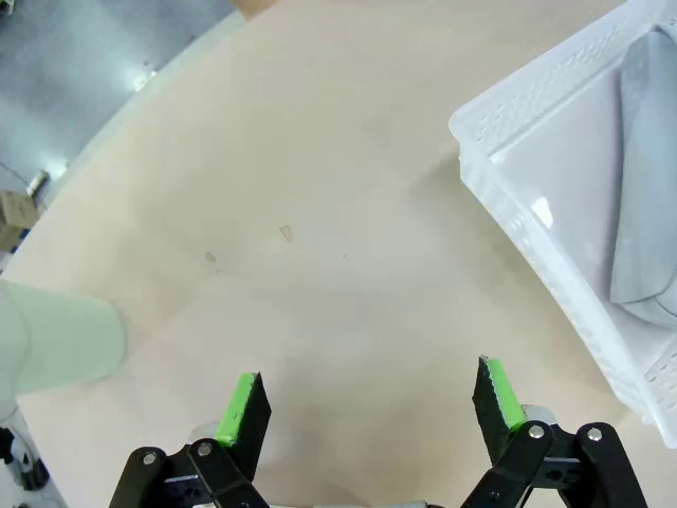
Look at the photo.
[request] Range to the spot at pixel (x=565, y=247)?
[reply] approximately 22.1 centimeters
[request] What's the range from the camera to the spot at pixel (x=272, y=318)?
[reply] approximately 25.4 centimeters
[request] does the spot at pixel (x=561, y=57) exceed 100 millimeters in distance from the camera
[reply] yes
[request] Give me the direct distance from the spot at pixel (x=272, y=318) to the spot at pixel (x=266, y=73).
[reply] approximately 19.2 centimeters
